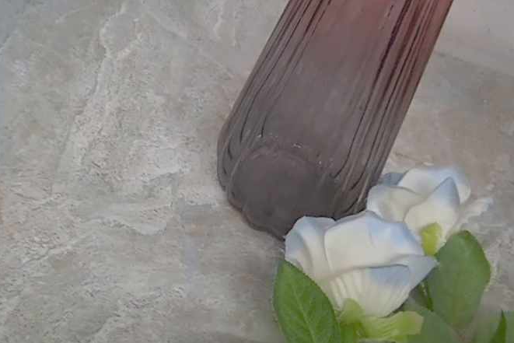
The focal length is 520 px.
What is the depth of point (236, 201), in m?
0.322
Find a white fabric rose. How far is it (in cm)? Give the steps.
Location: (361, 258)
Endpoints: (321, 218), (405, 301)
Apparent span = sqrt((405 - 321)^2 + (301 - 218)^2) = 118 px
True span ≈ 5.8 cm
Depth = focal length * true span / apparent span = 520 * 5.8 / 118 = 25.6 cm
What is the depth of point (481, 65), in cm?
52.2
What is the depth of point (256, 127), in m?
0.291
